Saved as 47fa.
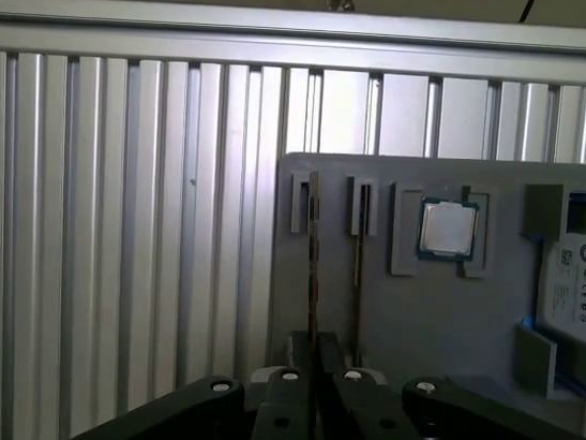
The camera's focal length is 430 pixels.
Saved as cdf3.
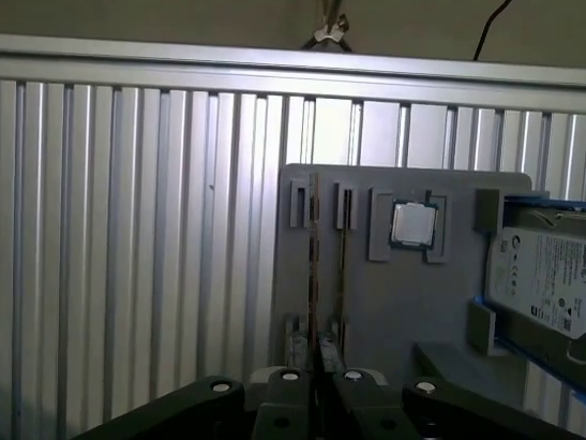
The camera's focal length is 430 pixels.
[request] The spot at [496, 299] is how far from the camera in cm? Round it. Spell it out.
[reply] Thirty-three centimetres.
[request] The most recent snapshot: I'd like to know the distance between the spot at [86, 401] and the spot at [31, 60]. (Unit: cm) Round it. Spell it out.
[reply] Twenty-nine centimetres.
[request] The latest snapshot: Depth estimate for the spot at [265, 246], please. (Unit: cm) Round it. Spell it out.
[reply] Thirty-five centimetres.
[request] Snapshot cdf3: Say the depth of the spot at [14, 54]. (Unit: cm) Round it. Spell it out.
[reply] Thirty-four centimetres.
